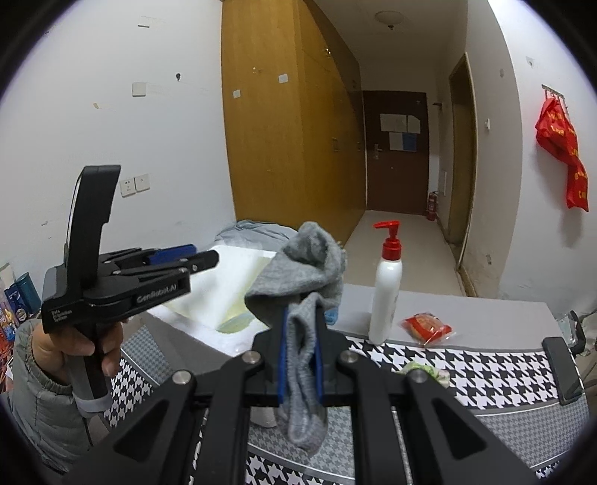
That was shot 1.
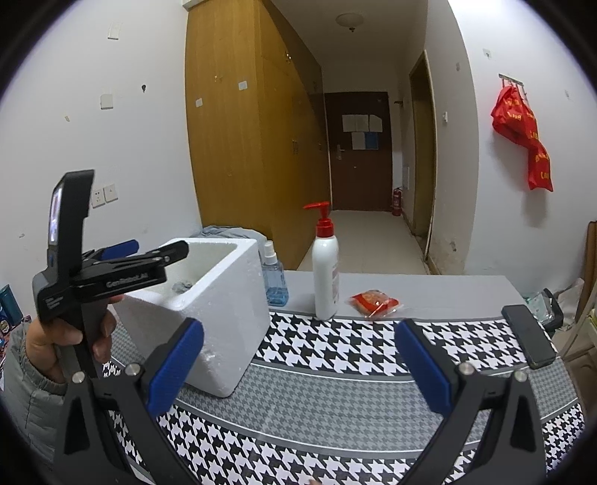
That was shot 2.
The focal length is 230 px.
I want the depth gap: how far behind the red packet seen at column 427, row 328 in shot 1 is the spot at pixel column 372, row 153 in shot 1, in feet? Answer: approximately 9.9 feet
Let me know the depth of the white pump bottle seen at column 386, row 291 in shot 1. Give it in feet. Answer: approximately 1.0 feet
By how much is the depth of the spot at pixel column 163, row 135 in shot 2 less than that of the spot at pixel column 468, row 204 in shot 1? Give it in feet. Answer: 3.0 feet
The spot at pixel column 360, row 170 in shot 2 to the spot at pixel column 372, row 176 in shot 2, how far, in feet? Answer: approximately 0.7 feet
